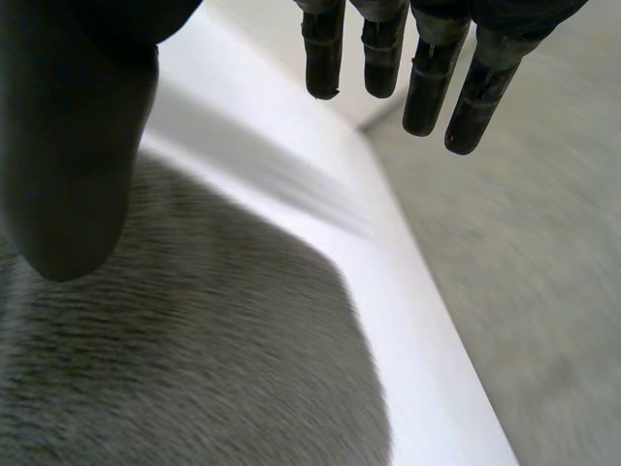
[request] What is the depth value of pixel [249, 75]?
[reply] 53.4 cm
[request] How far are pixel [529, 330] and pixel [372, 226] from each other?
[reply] 27.4 cm
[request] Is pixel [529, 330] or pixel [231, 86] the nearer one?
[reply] Pixel [231, 86]
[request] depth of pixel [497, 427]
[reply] 52.9 cm
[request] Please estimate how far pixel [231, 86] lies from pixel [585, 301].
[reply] 55.1 cm
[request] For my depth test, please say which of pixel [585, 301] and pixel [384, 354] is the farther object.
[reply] Pixel [585, 301]
